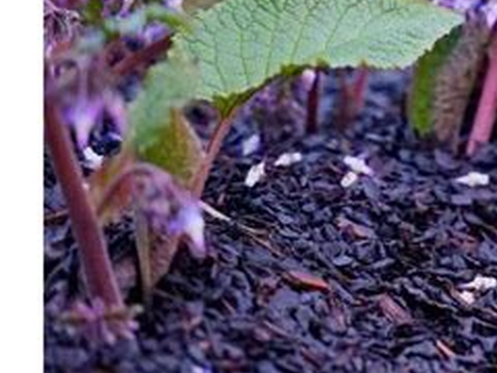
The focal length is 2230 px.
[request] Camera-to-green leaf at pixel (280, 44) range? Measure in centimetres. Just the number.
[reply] 96.8
